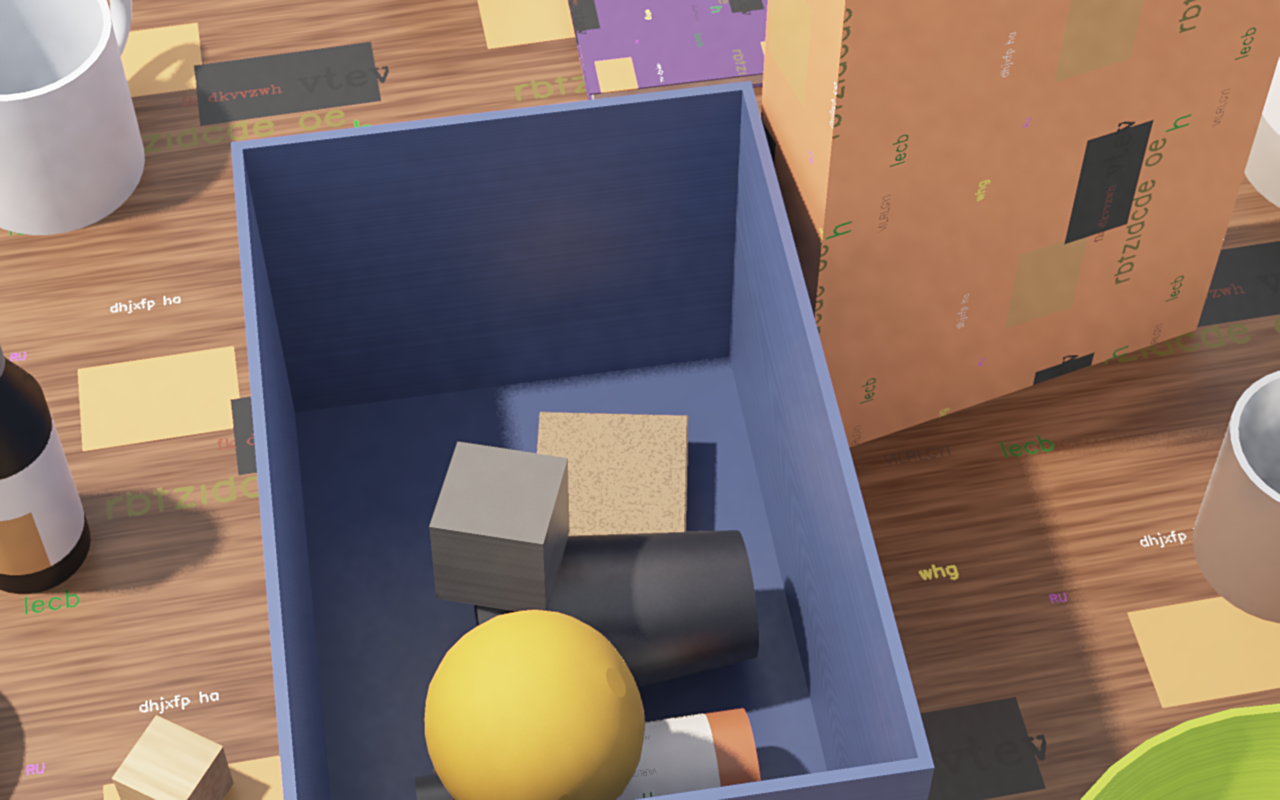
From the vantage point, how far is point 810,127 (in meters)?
0.855

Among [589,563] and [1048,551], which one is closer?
[589,563]

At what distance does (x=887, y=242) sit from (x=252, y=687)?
0.308 meters

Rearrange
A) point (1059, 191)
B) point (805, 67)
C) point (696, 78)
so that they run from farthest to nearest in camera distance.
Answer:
point (696, 78) > point (1059, 191) > point (805, 67)

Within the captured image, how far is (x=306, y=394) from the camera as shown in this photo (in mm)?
1004

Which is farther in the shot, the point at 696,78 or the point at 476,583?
the point at 696,78

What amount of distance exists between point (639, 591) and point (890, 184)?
0.180m

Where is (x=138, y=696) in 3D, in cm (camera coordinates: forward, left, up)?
(93.2, 20.0, -11.8)

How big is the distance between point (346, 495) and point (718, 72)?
0.959ft

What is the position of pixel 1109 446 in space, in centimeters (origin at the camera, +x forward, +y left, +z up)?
(100.6, -20.2, -2.0)

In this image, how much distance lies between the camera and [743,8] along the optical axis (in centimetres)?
115.4

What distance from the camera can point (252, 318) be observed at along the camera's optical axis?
0.830m

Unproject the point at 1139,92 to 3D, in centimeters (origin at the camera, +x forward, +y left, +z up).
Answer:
(88.9, -19.0, 11.7)

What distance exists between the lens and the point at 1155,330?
1030 millimetres

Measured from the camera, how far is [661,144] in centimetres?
91.5

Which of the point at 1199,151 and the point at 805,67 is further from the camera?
the point at 1199,151

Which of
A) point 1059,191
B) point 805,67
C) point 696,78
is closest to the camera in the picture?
point 805,67

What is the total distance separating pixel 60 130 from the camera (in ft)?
3.380

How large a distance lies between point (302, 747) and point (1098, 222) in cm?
39.1

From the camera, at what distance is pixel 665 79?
1125mm

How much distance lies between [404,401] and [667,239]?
0.143 m

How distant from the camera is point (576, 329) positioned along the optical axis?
3.278 ft

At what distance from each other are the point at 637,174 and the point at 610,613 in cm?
17.7
